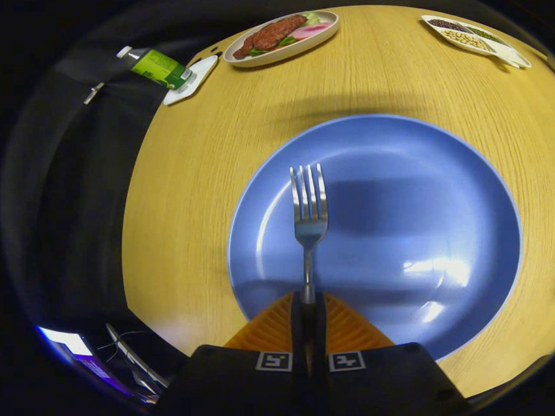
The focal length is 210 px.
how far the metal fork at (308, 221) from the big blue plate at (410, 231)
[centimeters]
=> 8
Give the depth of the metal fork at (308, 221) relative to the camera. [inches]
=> 6
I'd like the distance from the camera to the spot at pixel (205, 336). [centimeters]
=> 22
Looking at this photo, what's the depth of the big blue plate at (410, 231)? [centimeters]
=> 13
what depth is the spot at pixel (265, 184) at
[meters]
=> 0.17
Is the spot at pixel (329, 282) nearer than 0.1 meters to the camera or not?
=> No.
